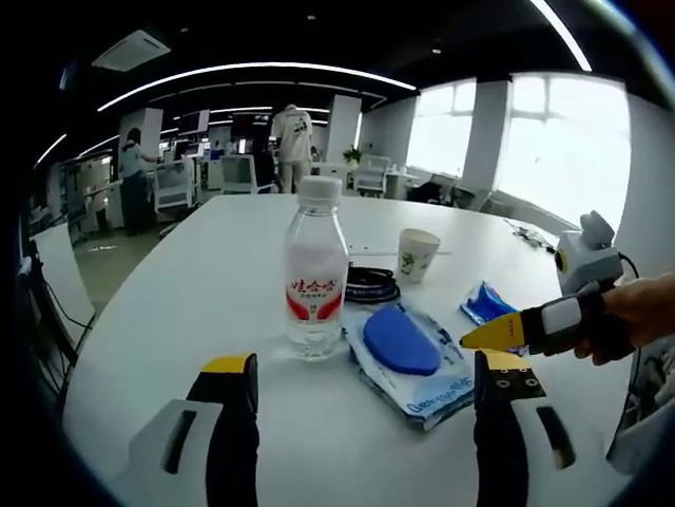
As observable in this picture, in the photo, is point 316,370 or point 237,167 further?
point 237,167

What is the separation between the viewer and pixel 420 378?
20.5 centimetres

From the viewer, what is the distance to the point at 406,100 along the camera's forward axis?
13.030 ft

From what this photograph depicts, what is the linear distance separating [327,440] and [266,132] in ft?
11.089

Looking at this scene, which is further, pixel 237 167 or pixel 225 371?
pixel 237 167

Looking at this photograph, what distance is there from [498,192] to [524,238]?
180.0 cm

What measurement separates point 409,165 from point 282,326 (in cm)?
452.8

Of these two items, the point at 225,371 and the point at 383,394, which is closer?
the point at 225,371

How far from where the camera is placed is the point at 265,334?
0.769 feet

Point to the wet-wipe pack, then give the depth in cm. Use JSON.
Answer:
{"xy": [409, 358], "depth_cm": 22.1}

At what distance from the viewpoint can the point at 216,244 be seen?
0.412 metres

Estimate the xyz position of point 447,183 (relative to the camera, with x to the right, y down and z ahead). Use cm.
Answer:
(114.4, -100.4, 263.7)

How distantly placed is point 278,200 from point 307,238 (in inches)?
29.27

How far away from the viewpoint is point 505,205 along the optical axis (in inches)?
79.76

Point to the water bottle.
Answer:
(316,269)

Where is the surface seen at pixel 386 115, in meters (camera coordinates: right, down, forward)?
(0.671, -3.660, 4.782)

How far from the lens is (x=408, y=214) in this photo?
0.851 meters

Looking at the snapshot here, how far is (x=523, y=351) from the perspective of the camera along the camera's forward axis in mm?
241

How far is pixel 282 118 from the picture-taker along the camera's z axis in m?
2.066
